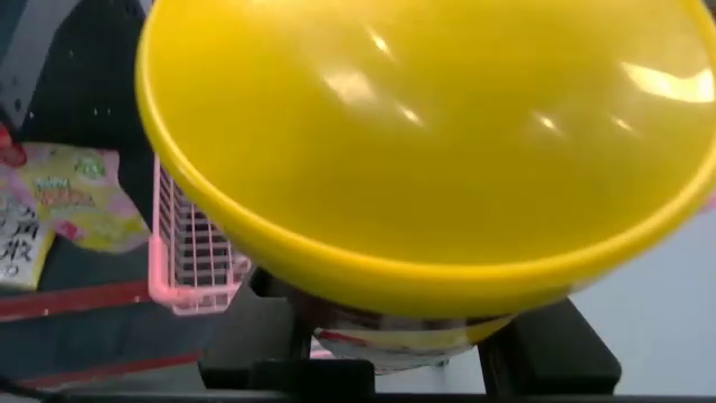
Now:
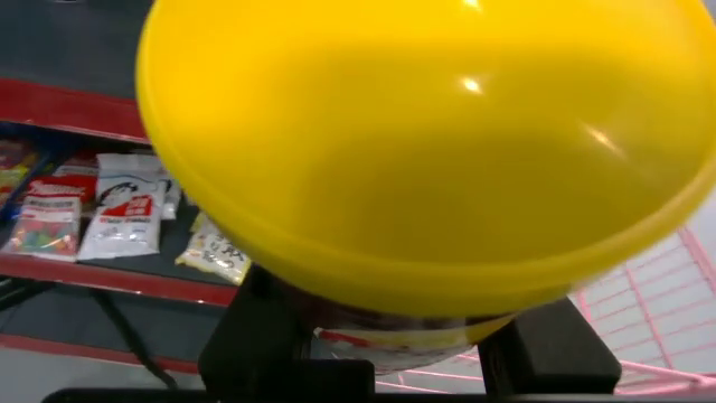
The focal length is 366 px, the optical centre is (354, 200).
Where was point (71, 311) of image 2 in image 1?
out of view
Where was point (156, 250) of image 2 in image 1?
out of view
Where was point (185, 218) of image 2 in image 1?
out of view
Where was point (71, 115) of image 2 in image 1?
out of view
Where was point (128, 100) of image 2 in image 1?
out of view
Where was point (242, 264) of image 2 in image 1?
[32, 267]
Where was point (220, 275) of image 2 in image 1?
[4, 285]
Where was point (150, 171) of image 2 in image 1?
out of view
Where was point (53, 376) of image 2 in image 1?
out of view
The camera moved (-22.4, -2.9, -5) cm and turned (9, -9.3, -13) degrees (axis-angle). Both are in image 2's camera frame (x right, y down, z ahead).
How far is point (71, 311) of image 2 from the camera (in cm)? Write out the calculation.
In image 1: out of view, so can't triangulate
Estimated depth: about 100.5 cm
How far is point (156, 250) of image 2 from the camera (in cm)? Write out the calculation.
In image 1: out of view, so can't triangulate
Estimated depth: about 69.5 cm
